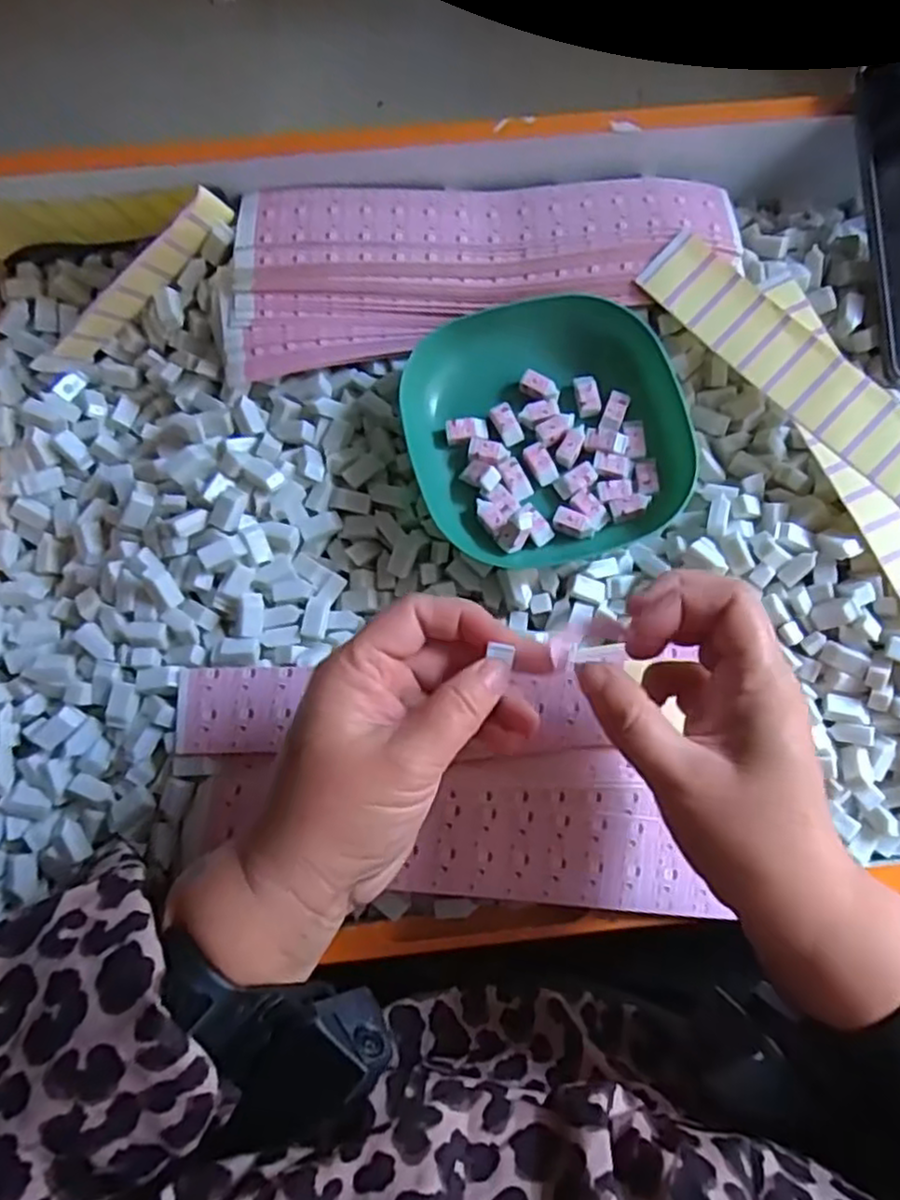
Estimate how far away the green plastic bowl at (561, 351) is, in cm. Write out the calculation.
Edges: (402, 432), (692, 432)
True span ≈ 14.8 cm
Span in the image = 692 - 402 = 290 px
Focal length ≈ 710 px
Distance from the camera = focal length * true span / span in the image = 710 * 14.8 / 290 = 36.2 cm
